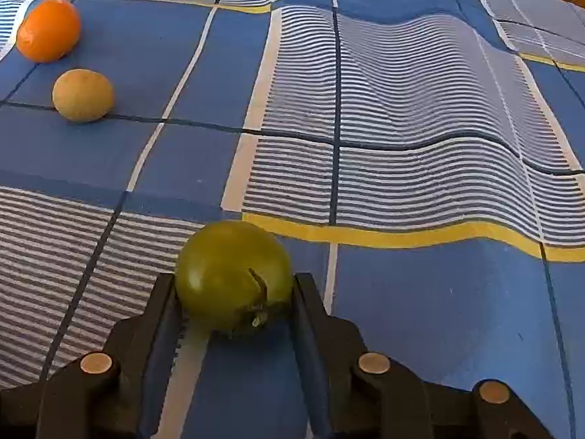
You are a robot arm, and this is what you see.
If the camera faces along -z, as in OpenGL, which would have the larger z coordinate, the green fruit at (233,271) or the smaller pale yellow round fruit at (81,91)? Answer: the green fruit
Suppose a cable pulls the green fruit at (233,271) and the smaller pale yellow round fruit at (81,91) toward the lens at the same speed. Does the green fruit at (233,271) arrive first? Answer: yes
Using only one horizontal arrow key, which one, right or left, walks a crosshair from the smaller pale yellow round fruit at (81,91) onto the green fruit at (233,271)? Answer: right
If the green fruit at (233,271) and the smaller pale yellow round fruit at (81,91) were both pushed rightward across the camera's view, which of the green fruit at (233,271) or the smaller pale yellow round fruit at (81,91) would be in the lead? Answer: the green fruit
